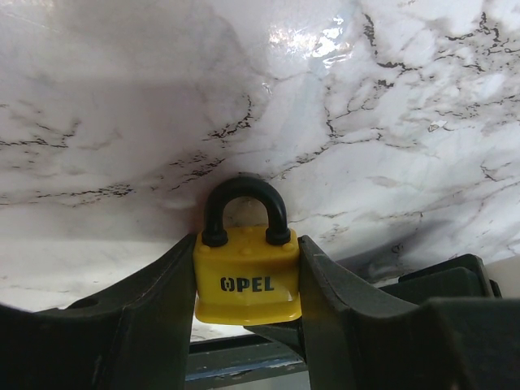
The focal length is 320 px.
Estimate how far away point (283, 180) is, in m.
0.134
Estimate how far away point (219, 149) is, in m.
0.114
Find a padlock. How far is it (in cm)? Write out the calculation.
Location: (246, 266)
Edge pixels: (243, 176), (248, 324)
Apparent size = sqrt((248 - 243)^2 + (324 - 176)^2) = 148 px
Physical size: about 6.3 cm
Depth = focal length * physical size / apparent size = 320 * 6.3 / 148 = 13.6 cm
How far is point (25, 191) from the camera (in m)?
0.108
